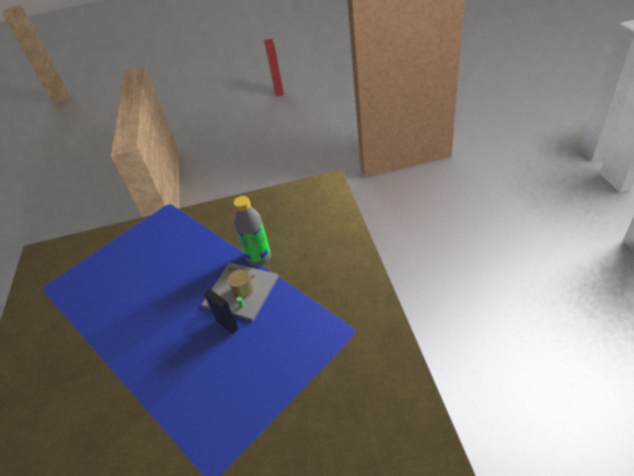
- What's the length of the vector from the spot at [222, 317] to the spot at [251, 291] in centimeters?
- 9 centimetres
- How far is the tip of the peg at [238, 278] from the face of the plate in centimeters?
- 4 centimetres
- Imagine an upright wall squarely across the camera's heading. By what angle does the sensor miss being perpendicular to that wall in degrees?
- 45 deg
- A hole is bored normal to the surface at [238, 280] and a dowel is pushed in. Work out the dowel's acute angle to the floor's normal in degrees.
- 1 deg
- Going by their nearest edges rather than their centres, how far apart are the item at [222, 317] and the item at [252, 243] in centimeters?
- 14 centimetres
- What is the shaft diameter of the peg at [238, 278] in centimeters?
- 4 centimetres
